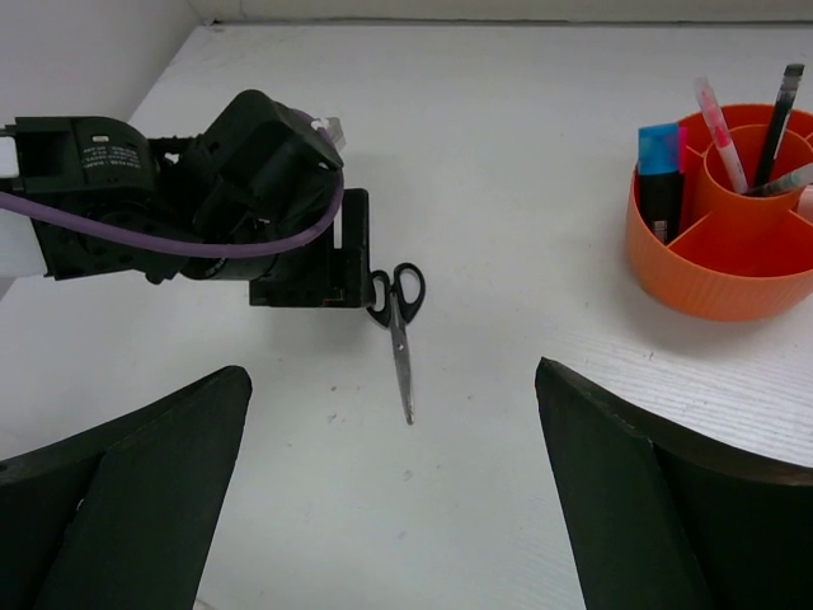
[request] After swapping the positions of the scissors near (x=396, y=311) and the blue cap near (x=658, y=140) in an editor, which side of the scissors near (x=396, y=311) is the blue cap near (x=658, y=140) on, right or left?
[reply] left
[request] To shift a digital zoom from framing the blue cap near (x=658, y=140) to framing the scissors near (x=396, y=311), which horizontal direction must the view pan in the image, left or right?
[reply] left
